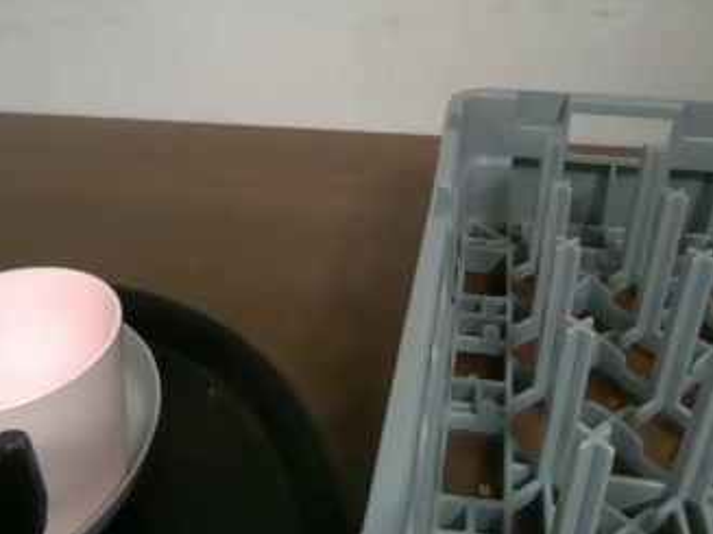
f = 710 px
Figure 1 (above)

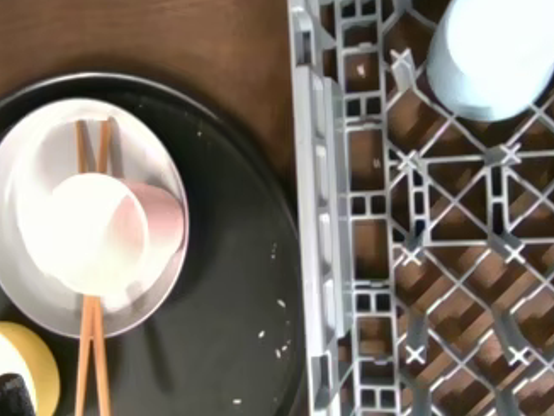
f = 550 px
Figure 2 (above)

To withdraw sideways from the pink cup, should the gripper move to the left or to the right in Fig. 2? right
